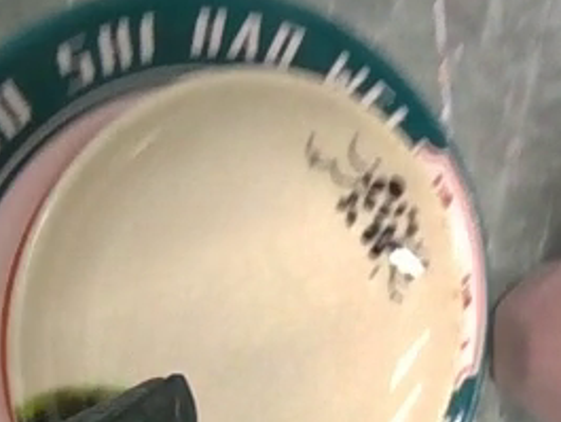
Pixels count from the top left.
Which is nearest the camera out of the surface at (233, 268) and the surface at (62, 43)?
surface at (62, 43)
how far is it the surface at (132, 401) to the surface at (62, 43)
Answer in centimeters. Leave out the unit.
14.2
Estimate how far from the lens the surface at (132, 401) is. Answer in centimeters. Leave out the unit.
13.3
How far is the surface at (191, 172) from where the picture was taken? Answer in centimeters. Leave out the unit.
28.4
